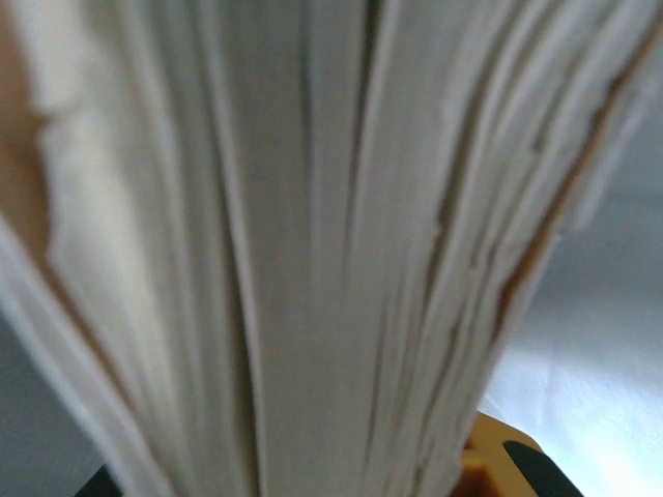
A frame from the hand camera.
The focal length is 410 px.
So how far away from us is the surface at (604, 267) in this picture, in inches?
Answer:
Estimated at 6.2 in.
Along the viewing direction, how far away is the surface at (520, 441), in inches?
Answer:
The surface at (520, 441) sits about 2.5 in away.
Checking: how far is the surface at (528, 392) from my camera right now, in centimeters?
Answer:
It's roughly 18.3 cm from the lens.
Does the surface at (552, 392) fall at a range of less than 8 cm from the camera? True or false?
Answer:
false
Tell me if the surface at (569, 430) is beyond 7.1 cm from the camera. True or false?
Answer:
true
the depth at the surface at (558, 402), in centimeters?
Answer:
Its depth is about 17.1 cm.
